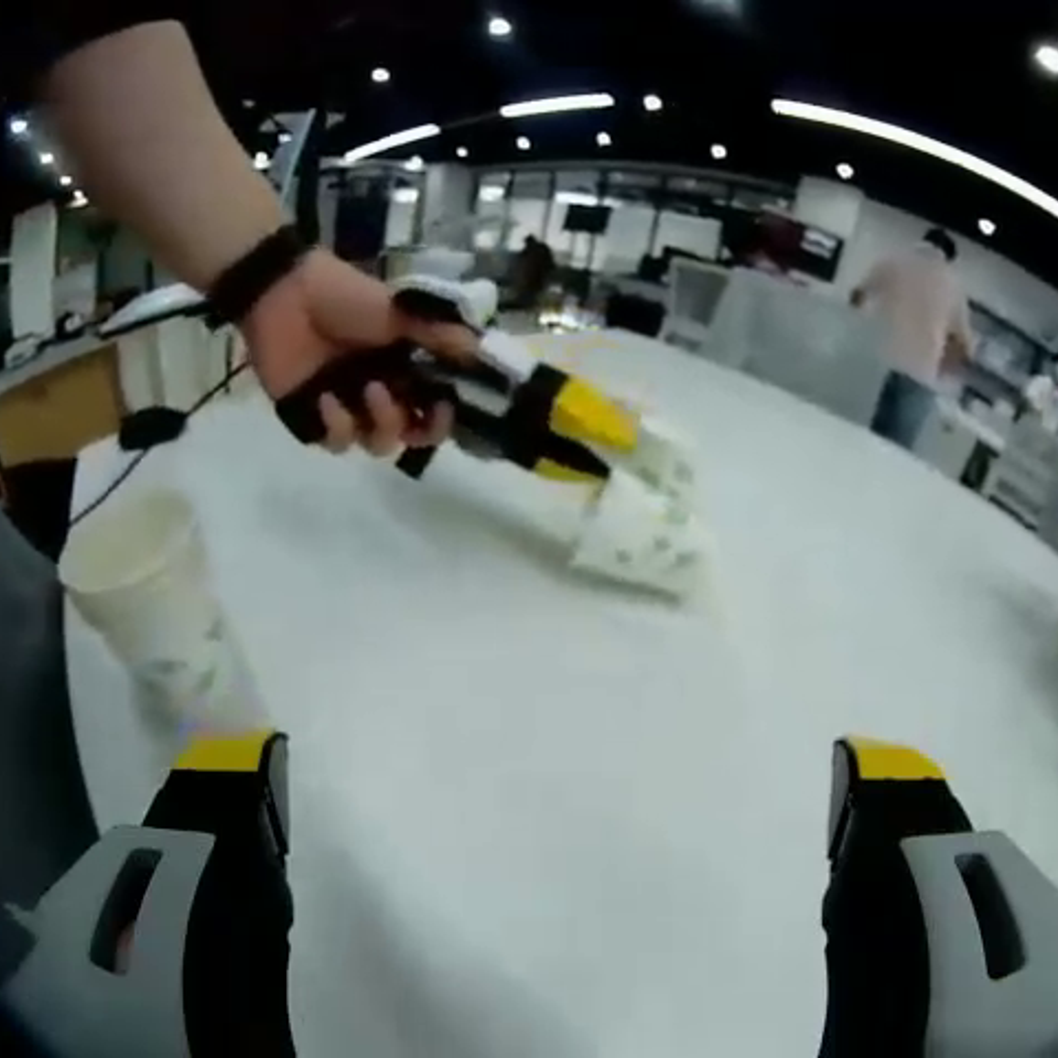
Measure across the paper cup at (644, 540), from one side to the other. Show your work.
Real size ~ 5.9 cm
Edges: (630, 583), (660, 493)
Size in the image = sqrt((660 - 630)**2 + (583 - 493)**2) = 95 px
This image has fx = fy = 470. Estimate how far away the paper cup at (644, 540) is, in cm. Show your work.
Depth = focal length * real size / size in the image = 470 * 5.9 / 95 = 29.2 cm
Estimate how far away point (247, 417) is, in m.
0.452
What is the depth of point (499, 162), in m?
4.712
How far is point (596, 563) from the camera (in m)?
0.289
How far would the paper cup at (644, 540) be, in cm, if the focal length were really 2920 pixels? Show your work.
Depth = focal length * real size / size in the image = 2920 * 5.9 / 95 = 181.3 cm
